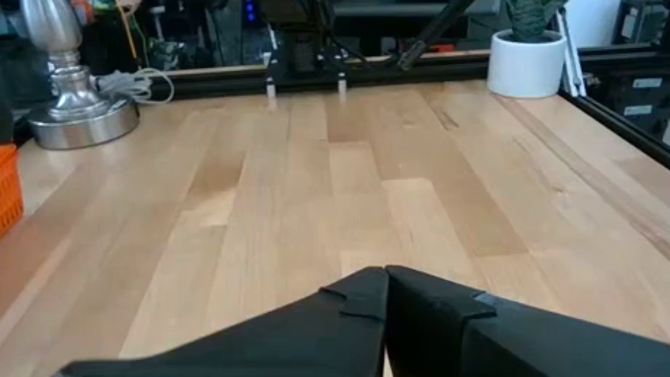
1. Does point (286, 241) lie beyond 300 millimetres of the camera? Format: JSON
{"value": true}
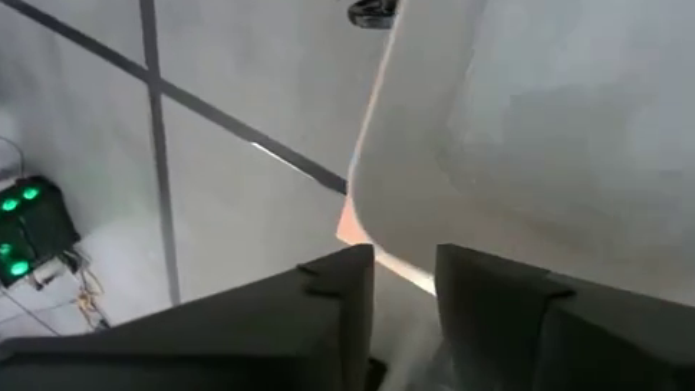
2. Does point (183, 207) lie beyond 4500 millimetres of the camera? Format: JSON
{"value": false}
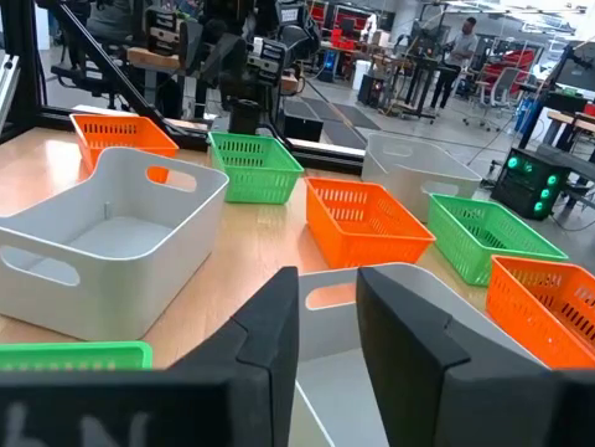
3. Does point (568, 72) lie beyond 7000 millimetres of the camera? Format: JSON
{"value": false}
